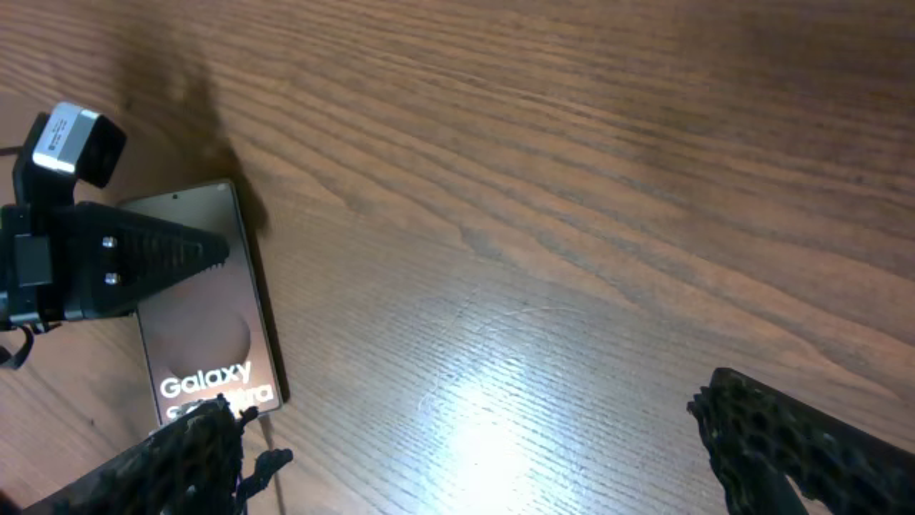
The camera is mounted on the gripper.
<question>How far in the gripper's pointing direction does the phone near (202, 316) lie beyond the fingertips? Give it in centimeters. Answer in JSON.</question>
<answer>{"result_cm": 20.4}</answer>
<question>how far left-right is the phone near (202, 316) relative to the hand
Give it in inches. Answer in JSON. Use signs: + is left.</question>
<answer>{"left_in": 7.0}</answer>
